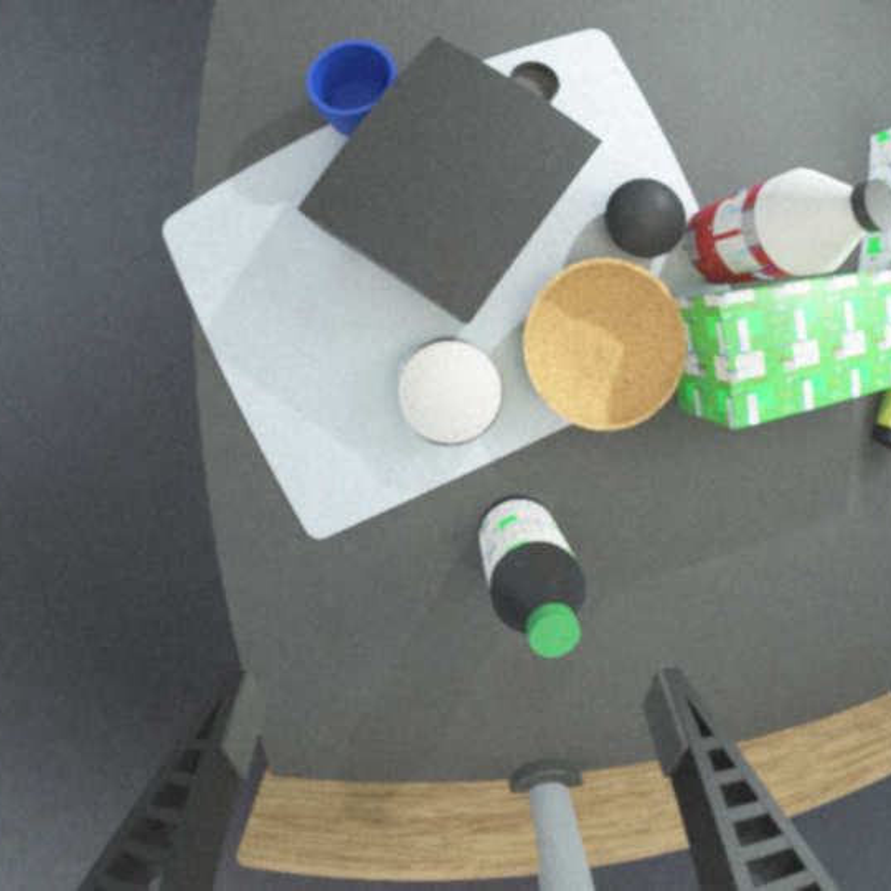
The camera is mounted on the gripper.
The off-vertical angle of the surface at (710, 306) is 1°.
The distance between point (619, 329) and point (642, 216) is 103 millimetres.
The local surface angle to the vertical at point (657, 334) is 45°.
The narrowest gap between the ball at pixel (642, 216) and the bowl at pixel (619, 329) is 9 millimetres.
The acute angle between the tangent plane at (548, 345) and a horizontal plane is 35°.
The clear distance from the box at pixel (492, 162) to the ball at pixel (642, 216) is 31 millimetres.
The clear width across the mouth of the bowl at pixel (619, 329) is 126 millimetres.
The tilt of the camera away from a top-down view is 12°.
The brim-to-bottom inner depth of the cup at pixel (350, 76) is 59 millimetres.
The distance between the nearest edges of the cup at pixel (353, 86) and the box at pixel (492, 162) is 4 millimetres.
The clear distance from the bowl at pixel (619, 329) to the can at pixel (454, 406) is 20 millimetres.
